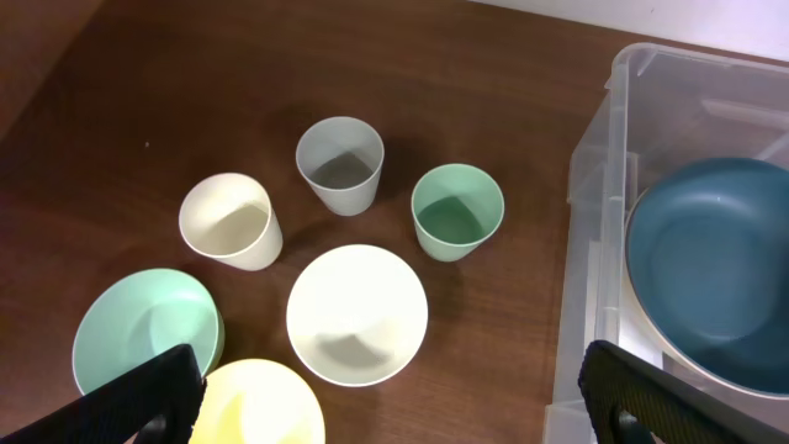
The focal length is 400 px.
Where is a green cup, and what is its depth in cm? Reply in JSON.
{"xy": [459, 197], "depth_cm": 39.8}
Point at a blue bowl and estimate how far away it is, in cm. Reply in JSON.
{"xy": [708, 227], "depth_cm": 40.1}
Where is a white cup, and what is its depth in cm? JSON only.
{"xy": [228, 223], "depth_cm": 38.5}
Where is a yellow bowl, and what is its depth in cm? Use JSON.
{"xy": [261, 407], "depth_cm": 35.4}
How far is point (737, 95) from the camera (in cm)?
34.3
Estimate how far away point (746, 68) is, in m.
0.324
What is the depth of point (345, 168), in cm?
42.8
